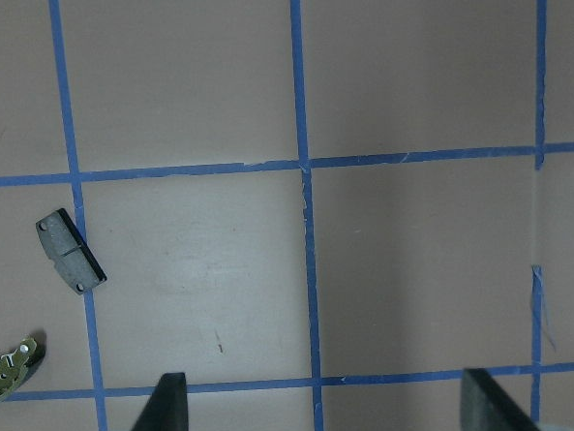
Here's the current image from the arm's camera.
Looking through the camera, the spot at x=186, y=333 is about 49.0 centimeters away.
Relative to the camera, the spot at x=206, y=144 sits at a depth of 46.5 centimeters.
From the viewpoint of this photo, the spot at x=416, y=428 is 50.1 centimeters away.
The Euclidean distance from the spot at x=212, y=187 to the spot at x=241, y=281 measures 10.5 centimeters.
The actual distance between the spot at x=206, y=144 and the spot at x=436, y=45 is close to 25.3 centimeters.
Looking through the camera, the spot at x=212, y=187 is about 47.1 centimeters away.
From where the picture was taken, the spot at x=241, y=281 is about 48.3 centimeters away.
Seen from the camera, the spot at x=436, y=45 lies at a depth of 45.2 centimeters.
